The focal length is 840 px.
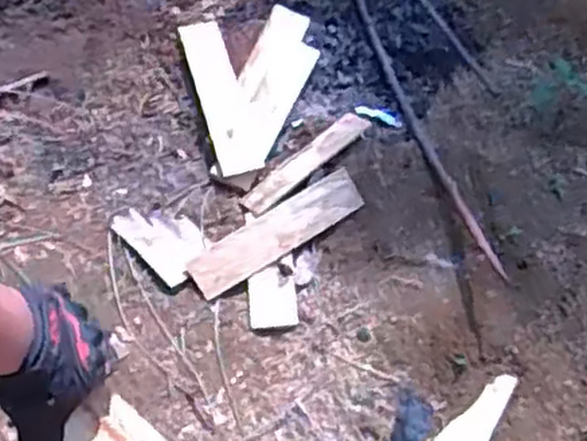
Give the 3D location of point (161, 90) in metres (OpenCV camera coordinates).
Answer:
(-0.294, -0.289, 1.865)

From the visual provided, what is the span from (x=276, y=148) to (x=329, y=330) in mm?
431

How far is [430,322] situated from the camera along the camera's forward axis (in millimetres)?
1629

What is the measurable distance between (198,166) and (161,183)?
9.4 cm

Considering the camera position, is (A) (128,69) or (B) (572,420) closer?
(B) (572,420)

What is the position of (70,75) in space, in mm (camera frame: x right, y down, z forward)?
(-483, -313, 1803)

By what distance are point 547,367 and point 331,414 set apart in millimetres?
411

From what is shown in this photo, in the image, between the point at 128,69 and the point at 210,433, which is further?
the point at 128,69

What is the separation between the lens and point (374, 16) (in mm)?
2072

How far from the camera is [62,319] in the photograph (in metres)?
0.604

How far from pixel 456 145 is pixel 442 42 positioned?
35.2cm

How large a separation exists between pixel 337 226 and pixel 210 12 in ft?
2.043

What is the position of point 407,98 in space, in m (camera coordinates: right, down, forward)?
(0.260, -0.278, 1.926)

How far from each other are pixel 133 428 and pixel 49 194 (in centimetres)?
103.5

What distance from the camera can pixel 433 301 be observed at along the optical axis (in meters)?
1.645

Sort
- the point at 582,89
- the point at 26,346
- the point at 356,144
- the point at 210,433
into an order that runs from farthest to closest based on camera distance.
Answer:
1. the point at 582,89
2. the point at 356,144
3. the point at 210,433
4. the point at 26,346

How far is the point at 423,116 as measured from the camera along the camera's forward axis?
6.189 ft

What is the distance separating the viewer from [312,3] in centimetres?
203.4

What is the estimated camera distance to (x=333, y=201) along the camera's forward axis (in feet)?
5.666

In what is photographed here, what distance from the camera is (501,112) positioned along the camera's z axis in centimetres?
191.9

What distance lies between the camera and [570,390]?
155.5cm

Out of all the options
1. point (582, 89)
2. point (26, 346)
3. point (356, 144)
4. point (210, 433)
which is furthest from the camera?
point (582, 89)

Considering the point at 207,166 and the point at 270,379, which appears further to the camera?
the point at 207,166
